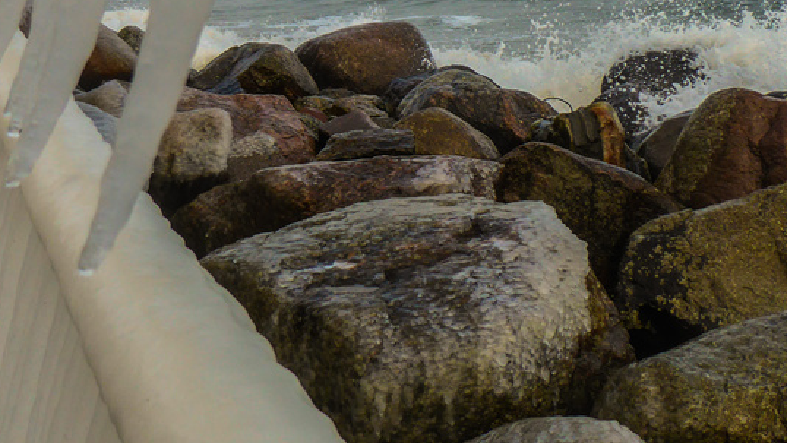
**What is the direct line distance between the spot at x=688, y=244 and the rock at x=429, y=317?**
1350 mm

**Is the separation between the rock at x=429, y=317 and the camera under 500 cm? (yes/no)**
yes

